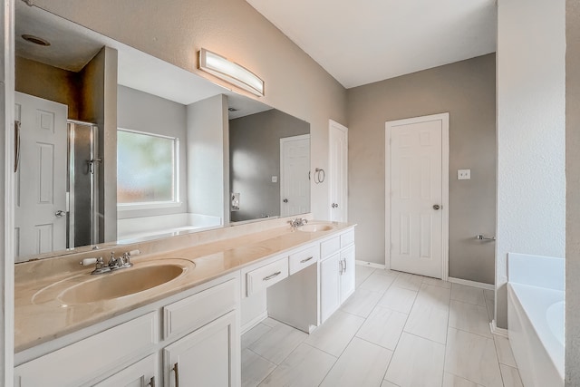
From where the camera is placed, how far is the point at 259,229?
2.13 m

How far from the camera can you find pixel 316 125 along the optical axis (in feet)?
9.50

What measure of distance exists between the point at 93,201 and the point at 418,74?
3.61 m

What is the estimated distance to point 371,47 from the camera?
2633mm

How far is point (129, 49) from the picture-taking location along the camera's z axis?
1.26 meters

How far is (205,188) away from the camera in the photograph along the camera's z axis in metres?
1.68

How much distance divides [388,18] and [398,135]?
57.3 inches

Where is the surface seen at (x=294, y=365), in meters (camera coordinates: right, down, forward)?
(0.03, 1.12, 1.59)

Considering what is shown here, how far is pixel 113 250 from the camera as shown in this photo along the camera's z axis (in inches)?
47.7

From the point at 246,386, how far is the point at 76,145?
61.7 inches

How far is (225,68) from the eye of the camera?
1.73 metres

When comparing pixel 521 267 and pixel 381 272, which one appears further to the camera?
pixel 381 272

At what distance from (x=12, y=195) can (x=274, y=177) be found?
6.38 ft

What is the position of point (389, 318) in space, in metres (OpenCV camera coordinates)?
(0.87, 1.10, 2.13)

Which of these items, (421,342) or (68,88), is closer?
(68,88)

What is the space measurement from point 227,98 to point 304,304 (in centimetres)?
172

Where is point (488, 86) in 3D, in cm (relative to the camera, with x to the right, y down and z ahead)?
(222, -120, 272)

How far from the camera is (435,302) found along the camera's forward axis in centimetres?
244

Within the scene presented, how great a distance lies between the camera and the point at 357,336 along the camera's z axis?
6.17 feet

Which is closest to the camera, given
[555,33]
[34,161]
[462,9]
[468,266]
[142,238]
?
[34,161]

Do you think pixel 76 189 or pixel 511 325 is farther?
pixel 511 325

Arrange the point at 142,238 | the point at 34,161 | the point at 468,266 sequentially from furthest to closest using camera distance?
the point at 468,266 → the point at 142,238 → the point at 34,161

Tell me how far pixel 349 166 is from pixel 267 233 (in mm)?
2062
